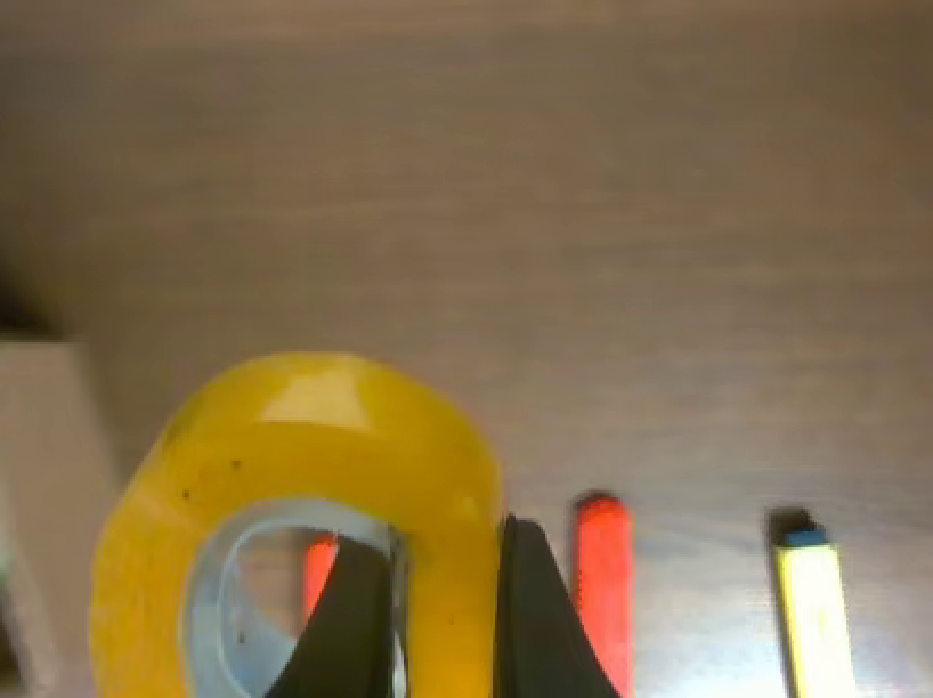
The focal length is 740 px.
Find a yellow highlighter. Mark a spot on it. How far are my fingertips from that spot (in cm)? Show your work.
Where the fingertips would meet: pixel (445, 557), depth ≈ 9.5 cm
Yellow highlighter: pixel (806, 557), depth ≈ 34.9 cm
Forward = object depth − fingertip depth = 34.9 − 9.5 = 25.4 cm
Right of the fingertips ≈ 17.1 cm
Down from the fingertips ≈ 9.5 cm
Distance = √(forward² + right² + down²) = √(25.4² + 17.1² + 9.5²) = 32.1 cm
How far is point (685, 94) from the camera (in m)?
0.382
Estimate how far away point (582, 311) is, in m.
0.372
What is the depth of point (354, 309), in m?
0.371
